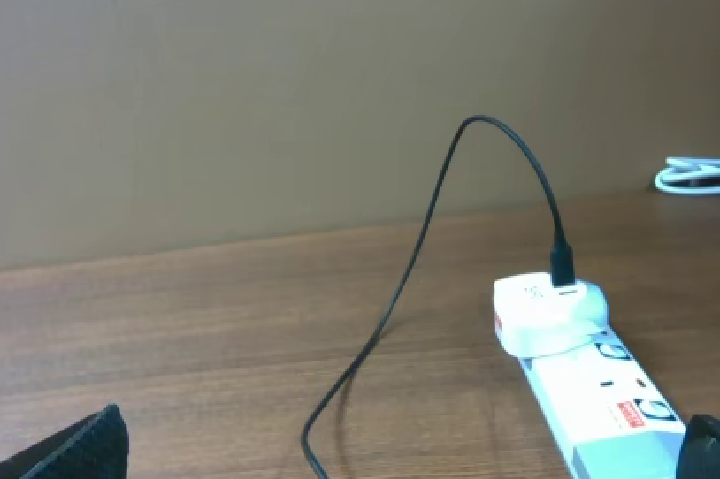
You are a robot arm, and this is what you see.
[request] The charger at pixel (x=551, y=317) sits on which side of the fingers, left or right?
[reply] Right.
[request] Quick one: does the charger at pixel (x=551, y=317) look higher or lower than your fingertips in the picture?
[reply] Higher.
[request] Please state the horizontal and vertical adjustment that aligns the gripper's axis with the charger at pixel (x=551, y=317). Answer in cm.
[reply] Right: 8.9cm / down: 12.3cm.
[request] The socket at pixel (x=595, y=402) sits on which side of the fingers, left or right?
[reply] Right.
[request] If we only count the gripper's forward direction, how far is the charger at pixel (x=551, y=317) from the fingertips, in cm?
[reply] 22.8cm.
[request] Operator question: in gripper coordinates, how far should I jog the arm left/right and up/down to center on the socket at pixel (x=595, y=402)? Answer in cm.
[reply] Right: 10.6cm / down: 14.9cm.
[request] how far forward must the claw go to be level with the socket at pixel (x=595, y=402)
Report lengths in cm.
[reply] 18.1cm.
